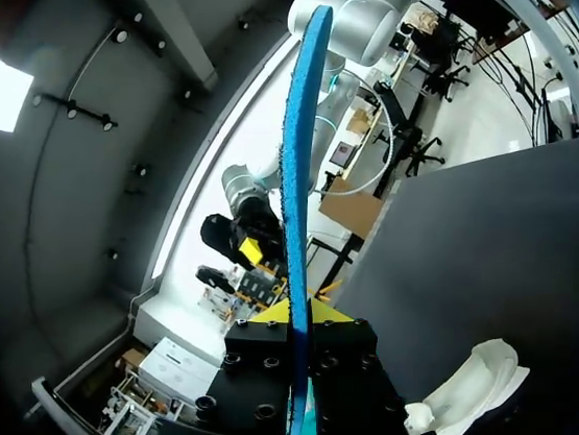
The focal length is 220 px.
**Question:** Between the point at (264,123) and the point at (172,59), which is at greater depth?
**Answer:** The more distant is the point at (264,123).

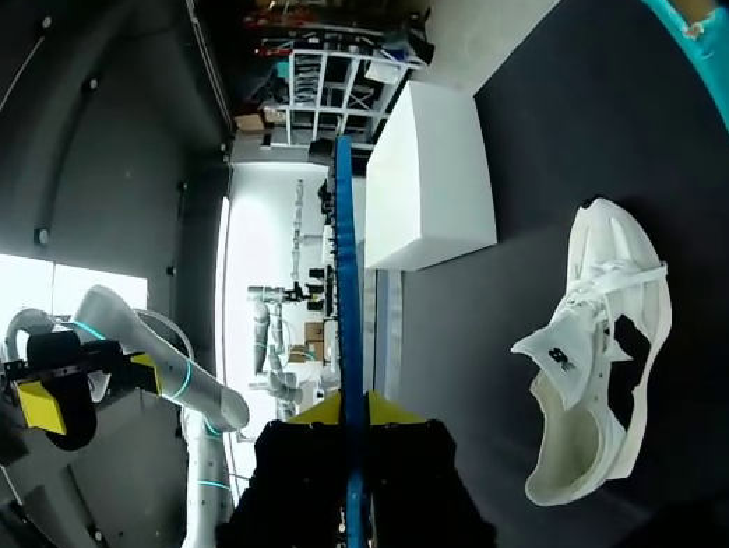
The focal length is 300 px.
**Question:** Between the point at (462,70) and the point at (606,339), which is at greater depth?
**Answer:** The more distant is the point at (462,70).

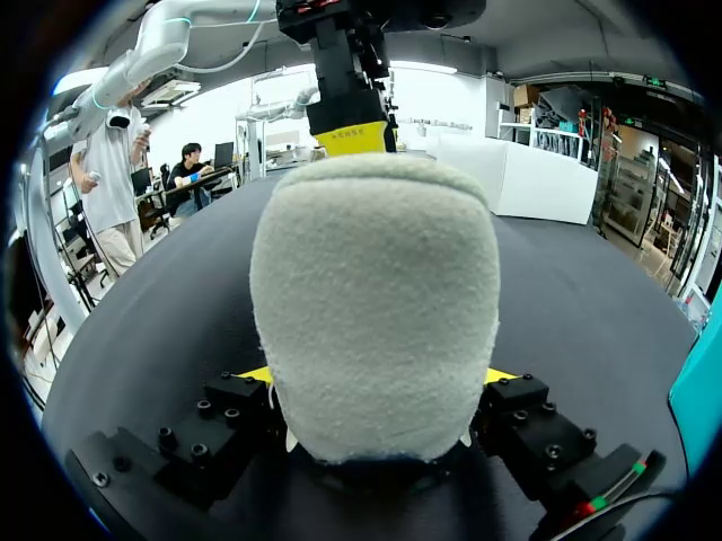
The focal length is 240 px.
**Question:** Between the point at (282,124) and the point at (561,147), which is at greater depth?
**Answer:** The more distant is the point at (282,124).

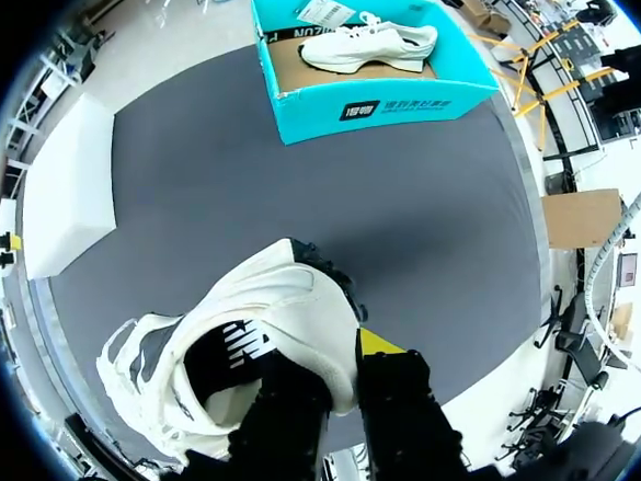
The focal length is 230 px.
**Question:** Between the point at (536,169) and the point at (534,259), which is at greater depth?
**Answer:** The more distant is the point at (536,169).

